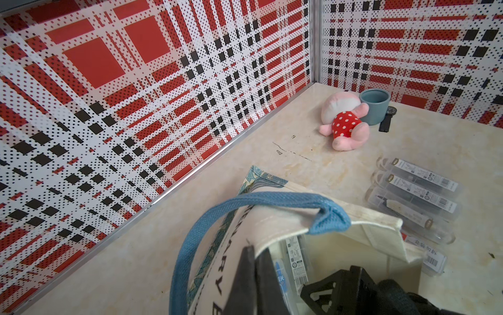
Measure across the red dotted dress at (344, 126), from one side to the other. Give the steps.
True size ≈ 5.8 cm
Opposite edges: (334, 118), (351, 132)
Size in pixels = √((351 − 334)² + (132 − 118)²) = 22 px
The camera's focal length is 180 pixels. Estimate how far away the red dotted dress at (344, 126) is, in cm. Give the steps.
Depth = focal length × true size ÷ size in pixels = 180 × 5.8 ÷ 22 = 47.5 cm
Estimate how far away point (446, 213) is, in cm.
33.6
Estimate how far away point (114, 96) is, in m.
0.41
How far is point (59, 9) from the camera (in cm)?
30.4
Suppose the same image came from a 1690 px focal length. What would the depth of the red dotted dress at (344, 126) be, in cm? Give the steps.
Depth = focal length × true size ÷ size in pixels = 1690 × 5.8 ÷ 22 = 445.5 cm
